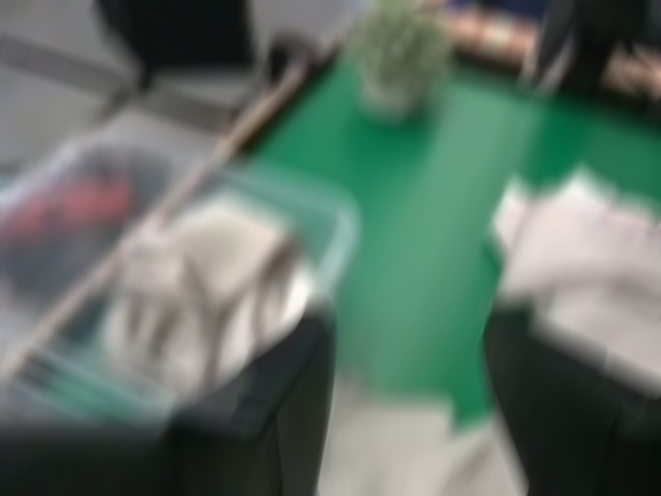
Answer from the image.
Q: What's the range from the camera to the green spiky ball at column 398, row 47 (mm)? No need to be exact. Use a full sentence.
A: The distance between the lens and the green spiky ball at column 398, row 47 is 540 mm.
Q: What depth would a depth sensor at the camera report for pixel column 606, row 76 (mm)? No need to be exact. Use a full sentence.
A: The z-distance from the camera to pixel column 606, row 76 is 642 mm.
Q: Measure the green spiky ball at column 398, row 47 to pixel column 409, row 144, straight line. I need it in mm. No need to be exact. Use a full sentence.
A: The straight-line distance between the green spiky ball at column 398, row 47 and pixel column 409, row 144 is 122 mm.
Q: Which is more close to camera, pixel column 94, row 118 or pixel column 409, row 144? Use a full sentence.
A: Of pixel column 94, row 118 and pixel column 409, row 144, nearest the camera position is pixel column 409, row 144.
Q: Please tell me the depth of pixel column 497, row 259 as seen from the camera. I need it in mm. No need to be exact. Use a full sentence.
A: The z-distance from the camera to pixel column 497, row 259 is 480 mm.
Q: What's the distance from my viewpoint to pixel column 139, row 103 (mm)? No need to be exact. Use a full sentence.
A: The distance from the camera to pixel column 139, row 103 is 2044 mm.
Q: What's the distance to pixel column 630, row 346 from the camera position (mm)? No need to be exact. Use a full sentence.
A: Pixel column 630, row 346 appears at a camera distance of 341 mm.
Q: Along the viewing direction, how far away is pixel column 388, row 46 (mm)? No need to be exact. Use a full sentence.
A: By my estimate, pixel column 388, row 46 is 542 mm from the camera.
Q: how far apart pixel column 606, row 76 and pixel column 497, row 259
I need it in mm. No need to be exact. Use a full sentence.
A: Pixel column 606, row 76 and pixel column 497, row 259 sit about 393 mm from each other.
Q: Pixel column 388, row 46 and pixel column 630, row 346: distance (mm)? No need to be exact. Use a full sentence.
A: The actual distance between pixel column 388, row 46 and pixel column 630, row 346 is close to 420 mm.
